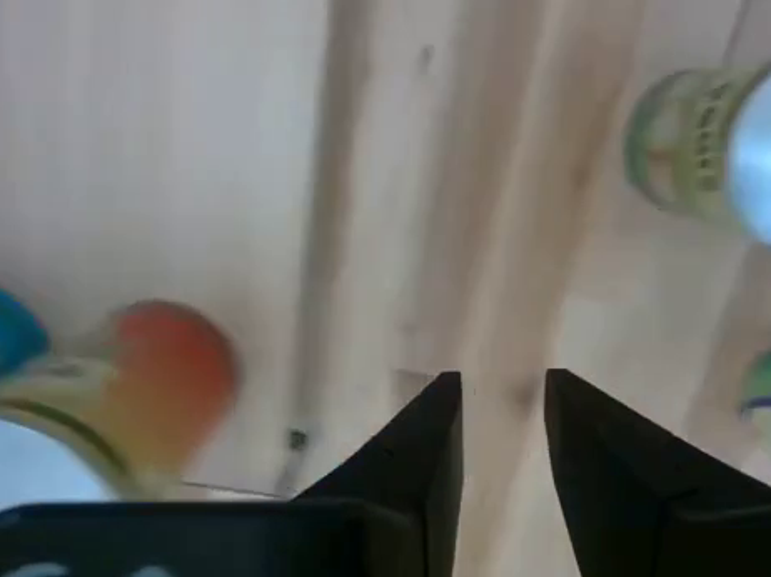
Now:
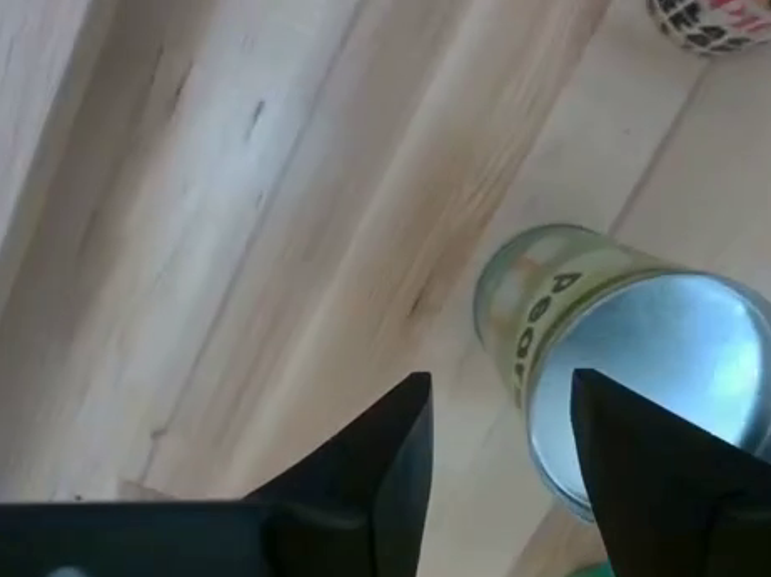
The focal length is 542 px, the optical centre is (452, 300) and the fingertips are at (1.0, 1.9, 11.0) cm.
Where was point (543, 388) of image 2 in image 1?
[741, 161]
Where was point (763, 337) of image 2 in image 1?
out of view
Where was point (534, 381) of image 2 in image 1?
[728, 161]
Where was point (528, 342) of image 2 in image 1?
[707, 140]
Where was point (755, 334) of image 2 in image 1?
out of view
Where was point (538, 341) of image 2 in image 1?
[718, 134]
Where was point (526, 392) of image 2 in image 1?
[720, 174]
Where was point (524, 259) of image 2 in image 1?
[670, 98]
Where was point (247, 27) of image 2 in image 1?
out of view
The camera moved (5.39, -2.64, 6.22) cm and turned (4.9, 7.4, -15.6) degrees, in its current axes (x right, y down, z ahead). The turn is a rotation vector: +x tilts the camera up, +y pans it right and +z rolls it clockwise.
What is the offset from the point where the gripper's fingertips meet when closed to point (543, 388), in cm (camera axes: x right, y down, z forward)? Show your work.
Same point in image 1: (741, 161)
Lens distortion: small
With the camera's turn undone = (741, 161) rotated by (-4.9, -7.4, 15.6) degrees = (673, 283)
Parallax in x = 673 - 543 = 130 px
Pixels from centre = 673 - 452 = 221 px
Depth = (focal length * move right - pixels from centre * move ahead) / parallax = (542 * 5.39 - 221 * 6.22) / 130 = (2921.38 - 1374.62) / 130 = 1546.76 / 130 = 11.9 cm
Right of the camera = (x - centre x) * depth / focal length = (543 - 452) * 11.9 / 542 = 2.0 cm
Down from the camera = (y - centre y) * depth / focal length = (388 - 300) * 11.9 / 542 = 1.9 cm
Offset = (right, down, depth) - fingertips = (2.0, 1.9, 11.9) - (1.0, 1.9, 11.0) = (1.0, 0.0, 0.9) cm
If I closed now, would that point be between the fingertips? maybe
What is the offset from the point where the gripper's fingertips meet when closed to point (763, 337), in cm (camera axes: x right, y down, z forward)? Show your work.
Same point in image 1: out of view, so can't triangulate
Estimated depth: about 12.9 cm
Right of the camera = (x - centre x) * depth / focal length = (763 - 452) * 12.9 / 542 = 7.4 cm
Down from the camera = (y - centre y) * depth / focal length = (337 - 300) * 12.9 / 542 = 0.9 cm
Offset = (right, down, depth) - fingertips = (7.4, 0.9, 12.9) - (1.0, 1.9, 11.0) = (6.4, -1.0, 1.9) cm
If I closed now, would that point be between the fingertips? no
